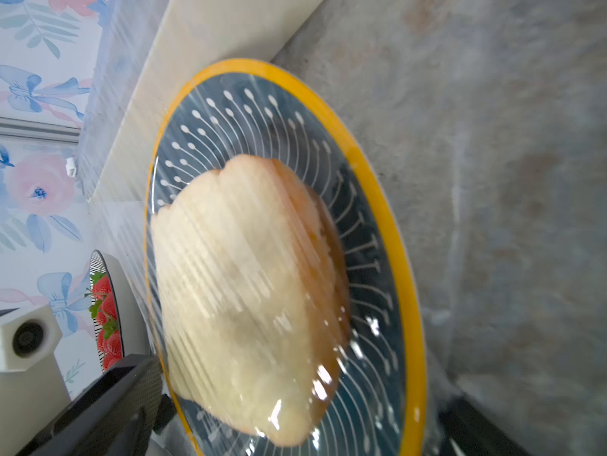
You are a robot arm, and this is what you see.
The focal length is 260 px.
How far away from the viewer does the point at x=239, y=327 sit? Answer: Looks like 10.8 centimetres.
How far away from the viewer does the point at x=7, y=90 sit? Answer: Looks like 45.2 centimetres.
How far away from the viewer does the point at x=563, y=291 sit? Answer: Looks like 7.6 centimetres.
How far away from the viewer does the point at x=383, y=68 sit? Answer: Looks like 10.2 centimetres.
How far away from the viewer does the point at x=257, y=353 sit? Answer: Looks like 10.2 centimetres.
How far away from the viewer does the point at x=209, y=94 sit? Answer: Looks like 11.8 centimetres.
